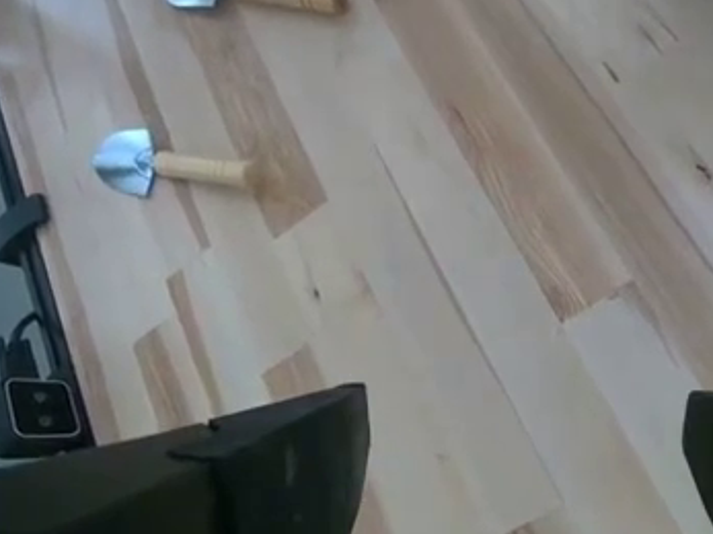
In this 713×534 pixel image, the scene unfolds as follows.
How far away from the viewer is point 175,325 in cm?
47.3

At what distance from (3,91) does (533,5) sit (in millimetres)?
473

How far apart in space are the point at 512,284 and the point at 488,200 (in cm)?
5.2

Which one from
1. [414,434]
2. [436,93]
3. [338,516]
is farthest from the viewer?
[436,93]

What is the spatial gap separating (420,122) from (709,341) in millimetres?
212

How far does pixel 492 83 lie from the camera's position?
391 millimetres

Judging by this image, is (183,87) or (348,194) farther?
(183,87)

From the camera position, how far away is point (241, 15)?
1.674ft

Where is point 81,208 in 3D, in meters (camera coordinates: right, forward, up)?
(-0.205, 0.550, 0.043)

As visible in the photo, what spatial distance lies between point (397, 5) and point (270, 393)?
0.260 meters

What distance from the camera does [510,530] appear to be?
32.5 centimetres

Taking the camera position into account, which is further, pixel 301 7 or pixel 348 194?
pixel 301 7

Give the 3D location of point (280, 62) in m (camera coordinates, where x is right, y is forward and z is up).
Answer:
(-0.049, 0.480, 0.139)

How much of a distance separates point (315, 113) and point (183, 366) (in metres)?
0.187

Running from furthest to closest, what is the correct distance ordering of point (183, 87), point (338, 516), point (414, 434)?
point (183, 87)
point (414, 434)
point (338, 516)

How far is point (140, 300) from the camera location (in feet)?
1.623

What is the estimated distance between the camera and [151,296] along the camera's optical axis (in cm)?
49.1

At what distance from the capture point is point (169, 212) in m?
0.501

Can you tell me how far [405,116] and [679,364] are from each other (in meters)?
0.220

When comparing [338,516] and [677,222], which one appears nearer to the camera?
[338,516]

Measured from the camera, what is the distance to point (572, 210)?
13.68 inches

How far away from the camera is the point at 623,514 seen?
11.74 inches

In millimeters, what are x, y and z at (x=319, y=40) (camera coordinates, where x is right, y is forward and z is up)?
(-23, 467, 152)
